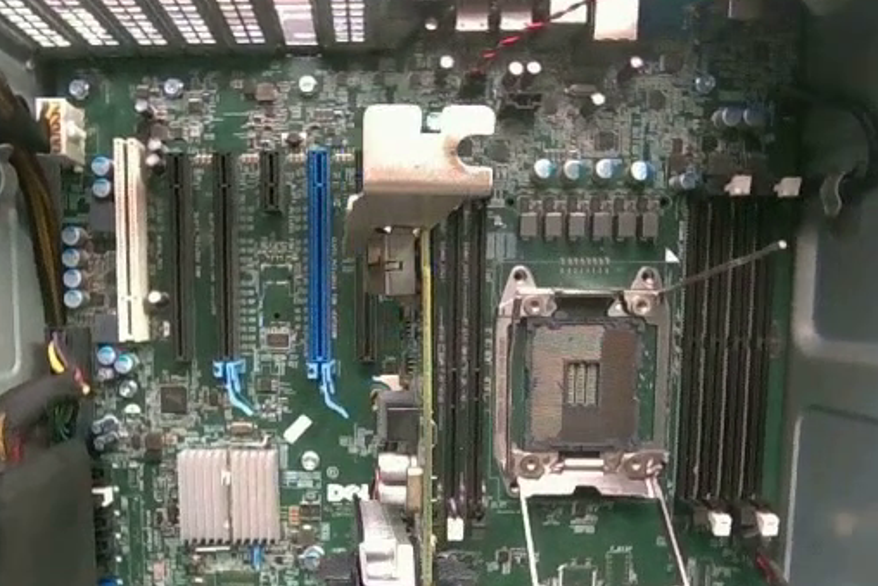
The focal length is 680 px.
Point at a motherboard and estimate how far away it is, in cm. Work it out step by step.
Position in the image: (260, 327)
Opposite edges: (71, 313), (786, 329)
Apparent size = sqrt((786 - 71)^2 + (329 - 313)^2) = 715 px
Actual size: about 31.7 cm
Distance = focal length * actual size / apparent size = 680 * 31.7 / 715 = 30.1 cm
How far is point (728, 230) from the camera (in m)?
0.292
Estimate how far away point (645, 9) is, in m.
0.279
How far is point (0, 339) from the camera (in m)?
0.267
